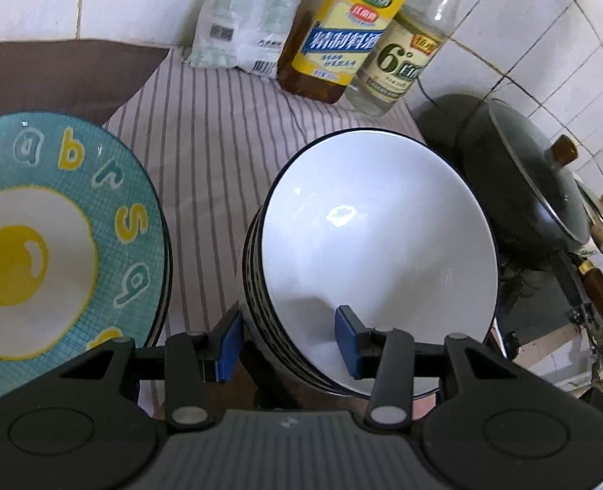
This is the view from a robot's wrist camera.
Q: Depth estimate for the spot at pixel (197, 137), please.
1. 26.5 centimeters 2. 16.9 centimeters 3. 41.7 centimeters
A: 1
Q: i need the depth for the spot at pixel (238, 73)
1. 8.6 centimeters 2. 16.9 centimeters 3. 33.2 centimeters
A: 3
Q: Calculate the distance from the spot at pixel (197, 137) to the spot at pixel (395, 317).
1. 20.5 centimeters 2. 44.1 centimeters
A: 1
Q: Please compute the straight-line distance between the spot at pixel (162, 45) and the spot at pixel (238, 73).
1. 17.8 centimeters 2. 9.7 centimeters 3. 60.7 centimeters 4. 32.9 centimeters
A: 2
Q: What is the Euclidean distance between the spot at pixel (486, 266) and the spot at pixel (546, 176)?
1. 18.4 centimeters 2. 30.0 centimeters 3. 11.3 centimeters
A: 2
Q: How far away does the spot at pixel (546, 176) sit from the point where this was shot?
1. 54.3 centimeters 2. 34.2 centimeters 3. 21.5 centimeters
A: 2
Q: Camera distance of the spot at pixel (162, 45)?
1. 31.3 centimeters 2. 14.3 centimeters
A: 1
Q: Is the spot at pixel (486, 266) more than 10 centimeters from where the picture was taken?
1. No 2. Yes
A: 2
